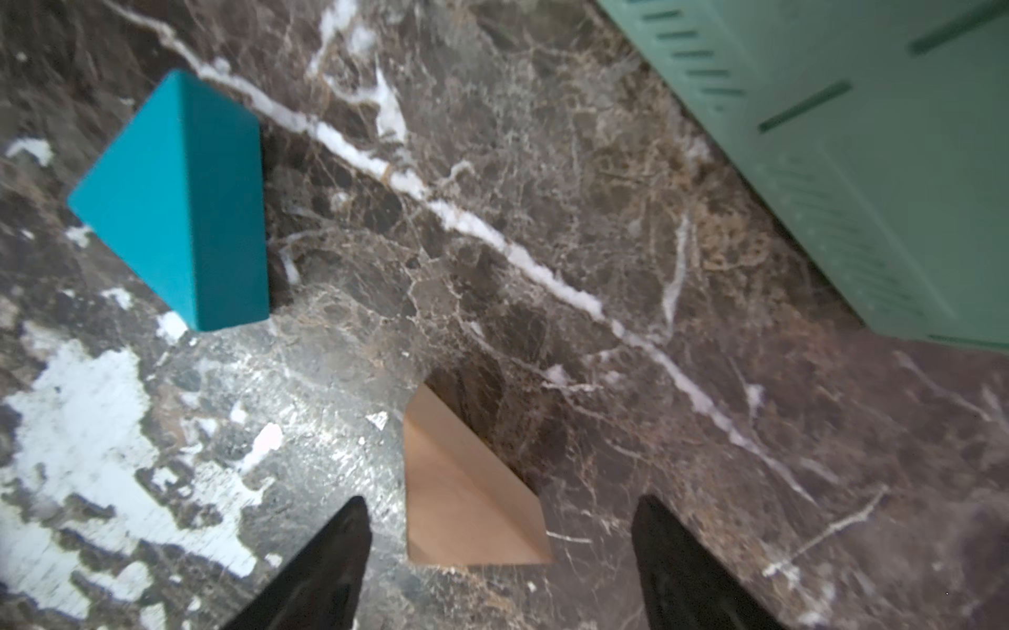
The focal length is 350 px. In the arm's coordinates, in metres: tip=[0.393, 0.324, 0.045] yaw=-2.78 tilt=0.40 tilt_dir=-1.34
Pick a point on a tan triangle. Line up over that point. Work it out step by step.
Tan triangle: pixel (464, 490)
Going straight down, the gripper lands at: (502, 507)
Offset right in the image ≈ -0.011 m
Offset up in the image ≈ 0.006 m
Image right, in the arm's axes = (cos(yaw), sin(yaw)) = (cos(-2.78), sin(-2.78)) = (-0.935, -0.354)
Image up, in the arm's axes = (-sin(yaw), cos(yaw)) = (0.354, -0.935)
Move = offset right × image right + offset up × image up = -0.011 × (-0.935, -0.354) + 0.006 × (0.354, -0.935) = (0.012, -0.002) m
New position = tip + move = (0.393, 0.324) + (0.012, -0.002) = (0.405, 0.322) m
Distance to move = √(0.012² + (-0.002)²) = 0.012 m
Already lined up (within 0.02 m)? 0.012 < 0.02, so yes
